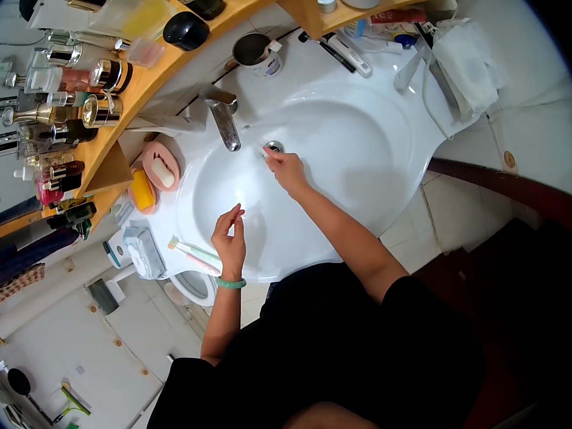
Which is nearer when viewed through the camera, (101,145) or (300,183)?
(101,145)

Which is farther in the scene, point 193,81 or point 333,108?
point 333,108

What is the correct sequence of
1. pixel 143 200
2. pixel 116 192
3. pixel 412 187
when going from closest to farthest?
1. pixel 116 192
2. pixel 412 187
3. pixel 143 200

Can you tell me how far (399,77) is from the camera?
34.5 cm

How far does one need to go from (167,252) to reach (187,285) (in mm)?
828

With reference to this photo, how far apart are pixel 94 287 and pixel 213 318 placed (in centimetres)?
128.2

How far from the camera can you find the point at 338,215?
1.331 feet

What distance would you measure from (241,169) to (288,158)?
0.221 m

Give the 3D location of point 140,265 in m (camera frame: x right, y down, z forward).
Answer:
(-0.478, 0.172, 0.600)

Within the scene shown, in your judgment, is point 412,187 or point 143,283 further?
point 143,283

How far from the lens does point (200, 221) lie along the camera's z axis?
60.0 centimetres

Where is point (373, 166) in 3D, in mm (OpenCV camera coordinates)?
(200, -107, 463)

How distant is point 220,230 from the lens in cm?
43.8

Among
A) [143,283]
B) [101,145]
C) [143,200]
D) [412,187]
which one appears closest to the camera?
[101,145]

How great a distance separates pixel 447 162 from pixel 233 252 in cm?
77.7

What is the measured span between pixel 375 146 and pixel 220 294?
18.15 inches

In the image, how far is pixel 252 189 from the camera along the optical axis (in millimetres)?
648

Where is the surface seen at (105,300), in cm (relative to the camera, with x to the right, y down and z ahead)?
(-118.3, 59.0, 101.0)

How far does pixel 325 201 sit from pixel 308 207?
35 millimetres

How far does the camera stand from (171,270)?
65.9 centimetres

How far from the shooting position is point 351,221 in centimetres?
39.8

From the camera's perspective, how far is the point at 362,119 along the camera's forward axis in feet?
1.435

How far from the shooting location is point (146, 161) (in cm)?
50.4
